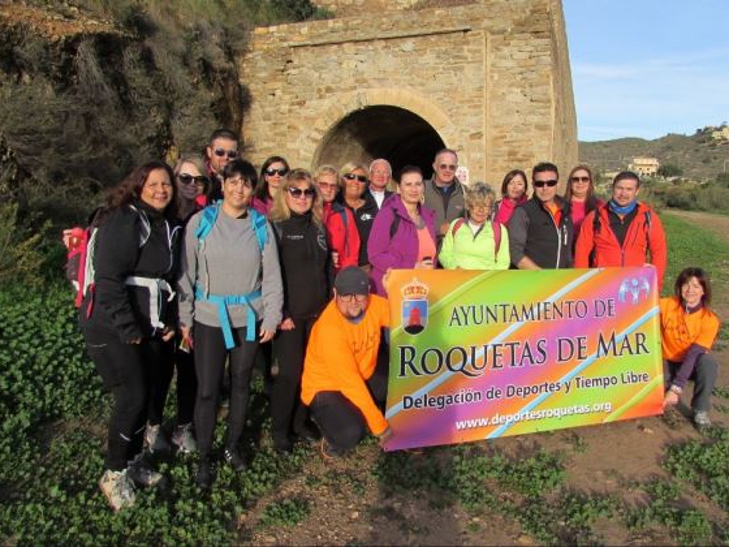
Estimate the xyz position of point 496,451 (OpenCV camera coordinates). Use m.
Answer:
(0.94, 1.27, 3.70)

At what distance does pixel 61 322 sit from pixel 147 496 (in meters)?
2.62

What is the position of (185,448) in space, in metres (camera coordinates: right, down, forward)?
(-1.24, 1.21, 3.63)

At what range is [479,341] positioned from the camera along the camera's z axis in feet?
12.4

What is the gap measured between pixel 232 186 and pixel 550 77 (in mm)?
8619

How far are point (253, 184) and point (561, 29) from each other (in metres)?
12.7

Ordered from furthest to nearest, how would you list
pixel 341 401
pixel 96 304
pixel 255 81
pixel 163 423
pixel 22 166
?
pixel 255 81 → pixel 22 166 → pixel 163 423 → pixel 341 401 → pixel 96 304

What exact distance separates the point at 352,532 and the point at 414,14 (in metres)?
10.4

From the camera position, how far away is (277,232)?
3458mm

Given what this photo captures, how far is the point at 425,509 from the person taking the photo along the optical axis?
3.08 m

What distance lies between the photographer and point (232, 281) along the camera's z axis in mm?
3177

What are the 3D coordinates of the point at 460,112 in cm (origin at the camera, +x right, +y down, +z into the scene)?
(196, -330, 1068)

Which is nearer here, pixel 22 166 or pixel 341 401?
pixel 341 401

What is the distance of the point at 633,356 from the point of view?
409cm

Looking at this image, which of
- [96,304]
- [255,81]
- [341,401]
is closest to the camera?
[96,304]

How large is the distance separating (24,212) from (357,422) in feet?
19.4

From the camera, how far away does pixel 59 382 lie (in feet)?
14.4

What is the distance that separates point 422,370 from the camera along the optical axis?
12.0 ft

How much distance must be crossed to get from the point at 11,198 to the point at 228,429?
16.4 feet

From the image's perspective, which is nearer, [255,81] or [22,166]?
[22,166]

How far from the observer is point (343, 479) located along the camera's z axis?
11.1 feet

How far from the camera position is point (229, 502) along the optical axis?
123 inches

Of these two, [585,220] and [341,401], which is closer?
[341,401]
